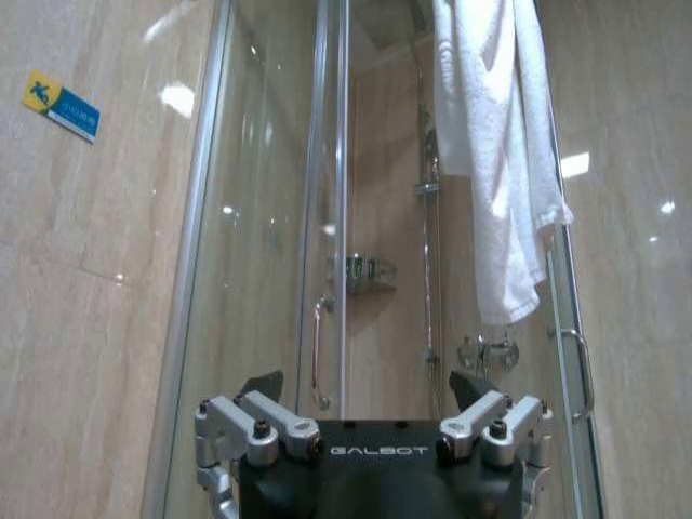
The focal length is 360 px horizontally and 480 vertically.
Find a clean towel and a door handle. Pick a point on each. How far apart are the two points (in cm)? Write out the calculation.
Clean towel: pixel (493, 116), depth ~ 64.1 cm
Door handle: pixel (325, 303), depth ~ 69.4 cm
Difference across the image ~ 40.0 cm
Depth difference = 69.4 - 64.1 = 5.3 cm
Total distance = sqrt(difference across the image**2 + depth difference**2) = sqrt(40.0**2 + 5.3**2) = 40.3 cm
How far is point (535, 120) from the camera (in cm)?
64.5
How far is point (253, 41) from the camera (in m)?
1.165
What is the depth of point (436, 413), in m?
1.342
